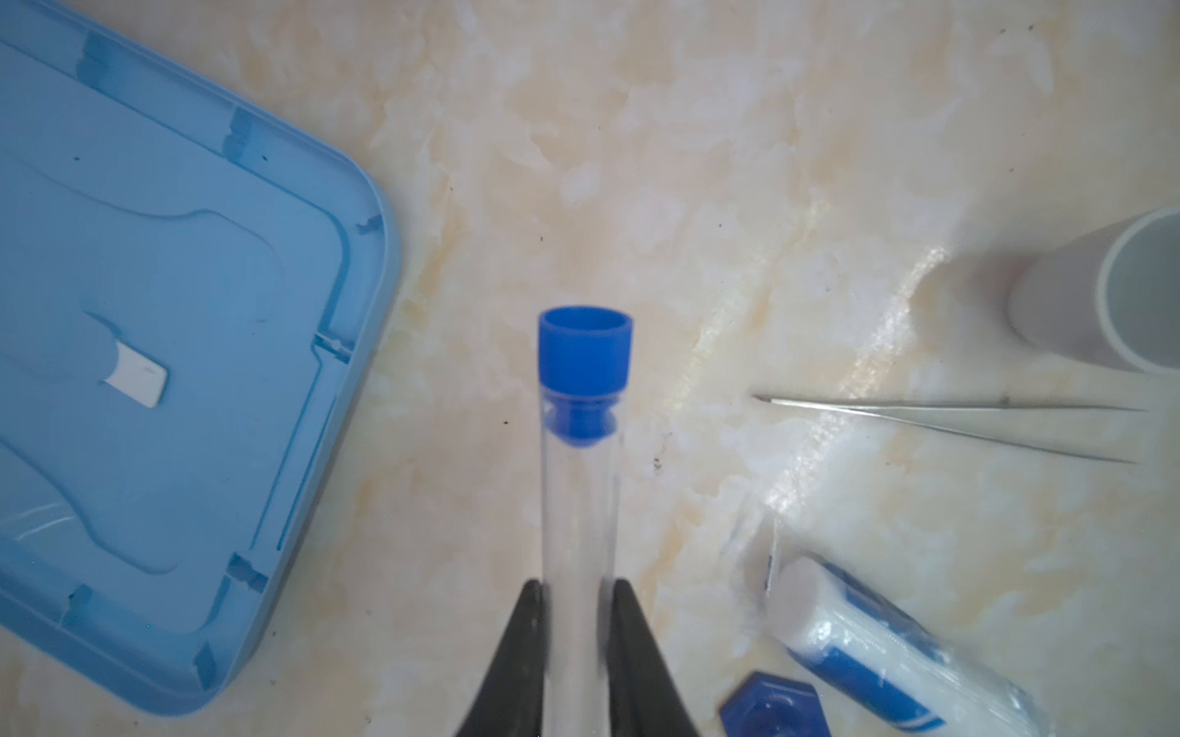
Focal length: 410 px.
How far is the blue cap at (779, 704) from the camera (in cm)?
15.6
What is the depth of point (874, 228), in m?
0.155
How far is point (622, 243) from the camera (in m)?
0.165
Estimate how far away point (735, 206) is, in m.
0.160
